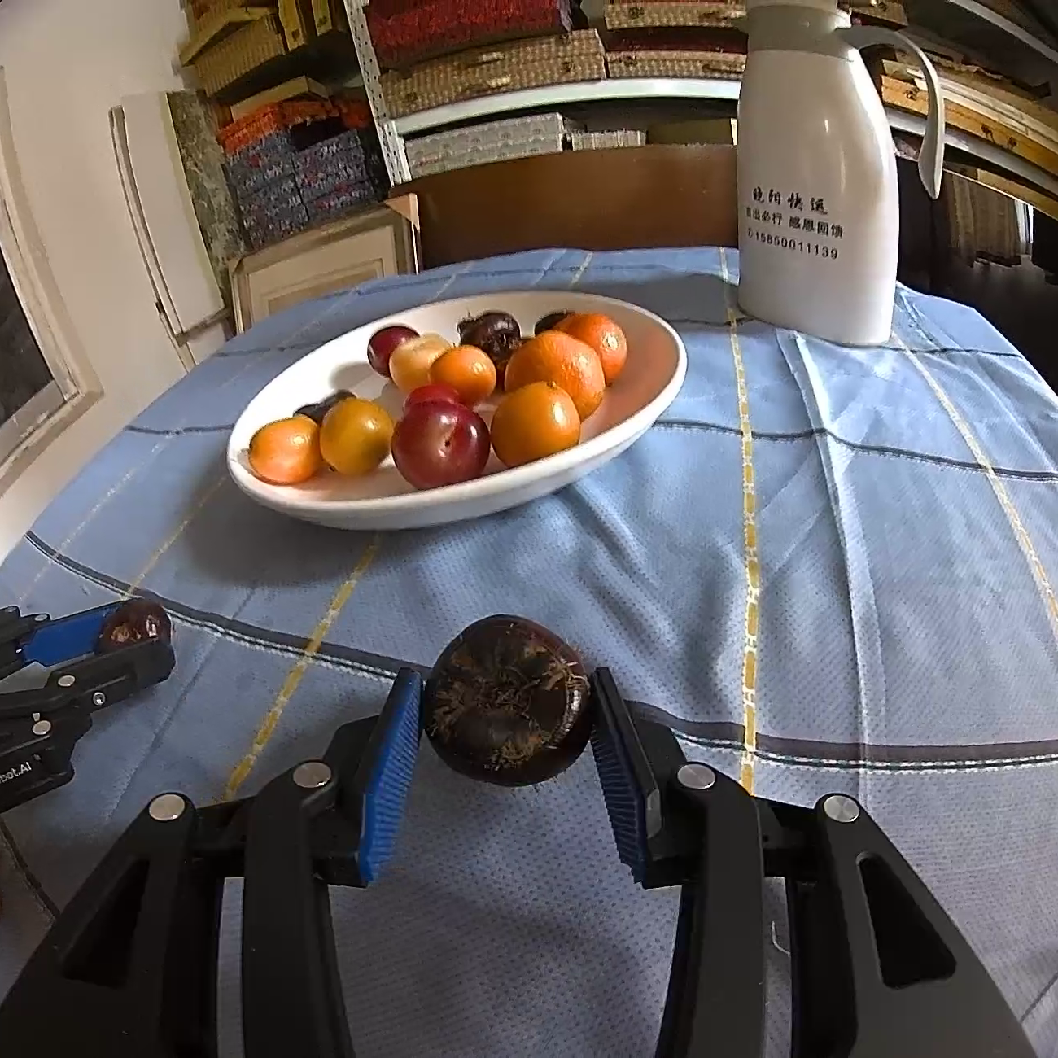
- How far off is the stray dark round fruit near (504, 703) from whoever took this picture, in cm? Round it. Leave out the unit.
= 11
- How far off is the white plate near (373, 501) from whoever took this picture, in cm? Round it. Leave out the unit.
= 17
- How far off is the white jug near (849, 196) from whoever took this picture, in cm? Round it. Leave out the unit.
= 22
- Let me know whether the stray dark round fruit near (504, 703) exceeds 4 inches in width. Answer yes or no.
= No.
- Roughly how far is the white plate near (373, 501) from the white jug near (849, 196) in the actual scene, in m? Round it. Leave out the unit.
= 0.36
